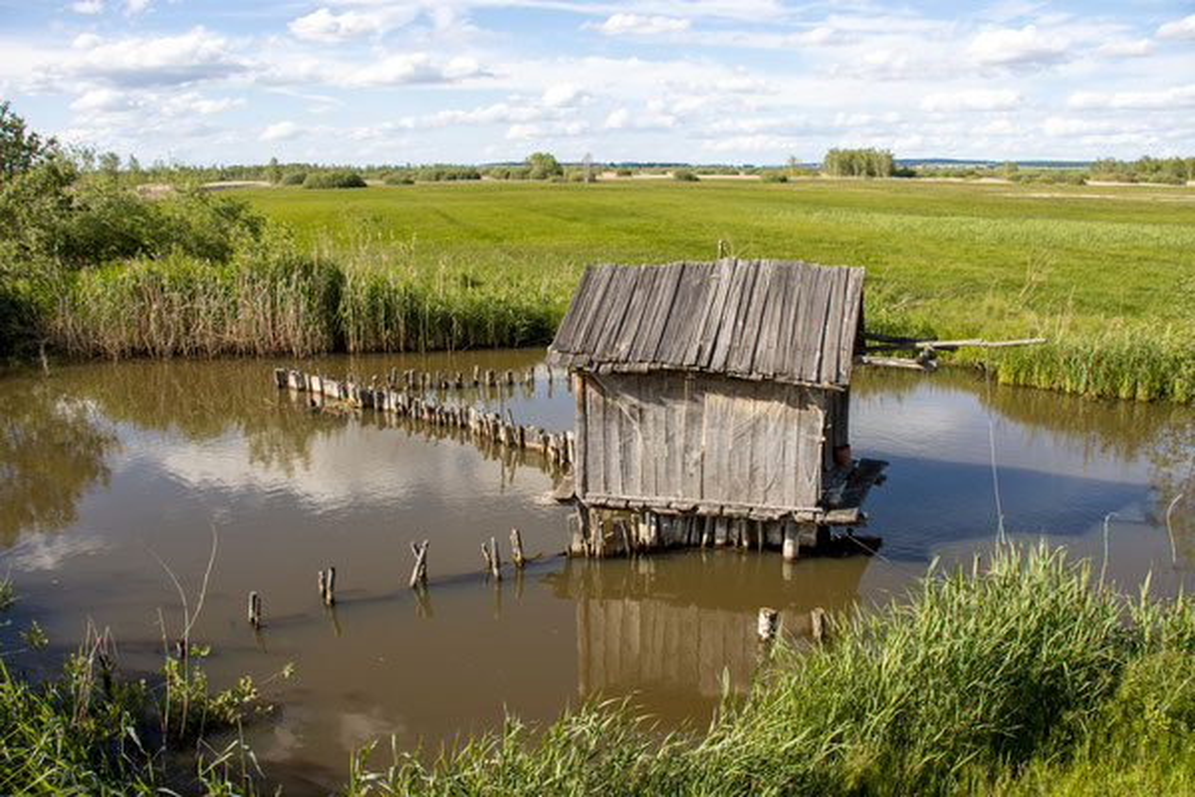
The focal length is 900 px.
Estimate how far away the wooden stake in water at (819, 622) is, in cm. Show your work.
Edge pixels: (818, 607), (820, 641)
Physical size ≈ 34.9 cm
Size in the image = sqrt((820 - 818)^2 + (641 - 607)^2) = 34 px
Distance = focal length * physical size / size in the image = 900 * 34.9 / 34 = 923.8 cm
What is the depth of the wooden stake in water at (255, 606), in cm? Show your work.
Edge pixels: (255, 590), (254, 627)
Physical size ≈ 39.2 cm
Size in the image = sqrt((255 - 254)^2 + (627 - 590)^2) = 37 px
Distance = focal length * physical size / size in the image = 900 * 39.2 / 37 = 953.5 cm
